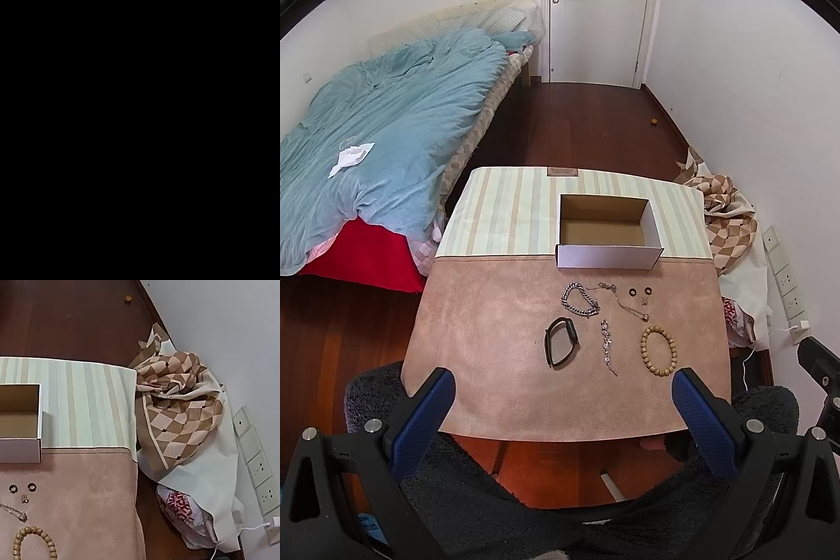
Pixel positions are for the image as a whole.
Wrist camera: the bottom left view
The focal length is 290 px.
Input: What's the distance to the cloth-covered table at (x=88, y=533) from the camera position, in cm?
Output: Maybe 40.2 centimetres.
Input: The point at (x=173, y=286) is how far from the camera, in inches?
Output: It's about 58.2 inches away.
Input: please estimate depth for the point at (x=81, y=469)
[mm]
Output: Approximately 469 millimetres.
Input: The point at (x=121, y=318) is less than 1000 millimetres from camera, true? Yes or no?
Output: no
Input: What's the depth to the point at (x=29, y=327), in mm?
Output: The camera is 1442 millimetres from the point at (x=29, y=327).
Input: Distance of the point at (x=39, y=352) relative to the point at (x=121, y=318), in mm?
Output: Looks like 615 millimetres.
